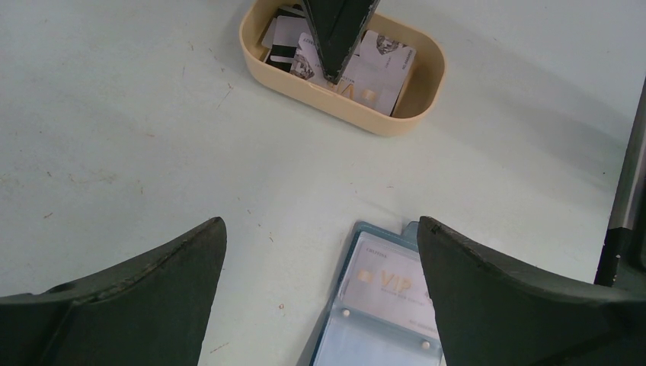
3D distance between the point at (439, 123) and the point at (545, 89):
13.4 centimeters
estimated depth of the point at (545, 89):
35.5 centimeters
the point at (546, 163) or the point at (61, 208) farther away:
the point at (546, 163)
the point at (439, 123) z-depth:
33.3 centimeters
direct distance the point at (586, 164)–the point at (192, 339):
39.5 centimeters
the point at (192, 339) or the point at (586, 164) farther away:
the point at (586, 164)
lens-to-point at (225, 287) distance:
27.3 centimeters
